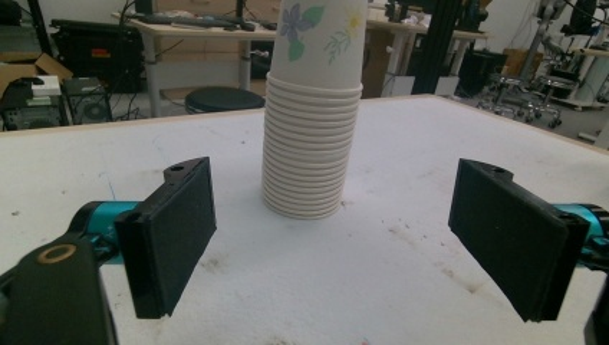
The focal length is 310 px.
1. Find the distance between the spot at [572, 17] and the camera. Report lengths in cm. Don't use digits.
Four hundred thirty-six centimetres
2. What's the distance from my viewpoint to the spot at [45, 66]? Report lengths in cm. Don't use digits.
One hundred ninety-four centimetres
3. Checking: how far is the spot at [240, 63] from my camera right now? Report lengths in cm. Don't use digits.
One hundred ninety-five centimetres
4. I'd like to know which is nearer the camera: the spot at [591, 298] or the spot at [516, 295].
The spot at [516, 295]
5. Does the spot at [144, 92] fall at a range of less than 100 centimetres from the camera?
No
6. From this vantage point, how far off is the spot at [466, 68]? Report lengths in cm. Don't use digits.
Three hundred eighty centimetres
